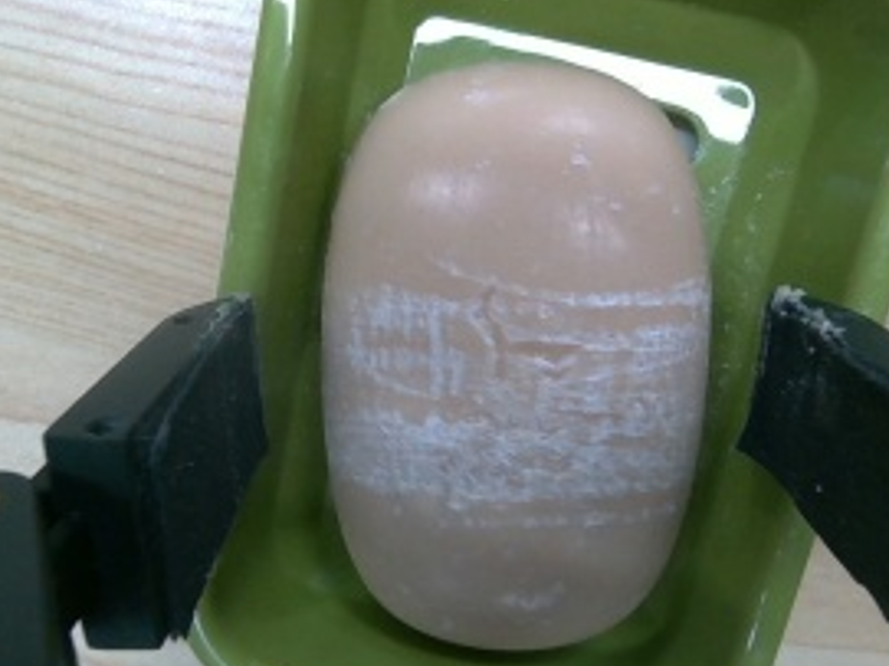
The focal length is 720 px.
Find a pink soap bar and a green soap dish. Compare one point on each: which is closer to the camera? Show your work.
Pink soap bar: pixel (519, 352), depth ~ 8.1 cm
Green soap dish: pixel (857, 73), depth ~ 10.6 cm
Compare the depths: 8.1 < 10.6
Closer to the camera: pink soap bar
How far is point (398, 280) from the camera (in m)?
0.08
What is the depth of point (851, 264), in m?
0.10
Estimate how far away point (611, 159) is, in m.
0.08
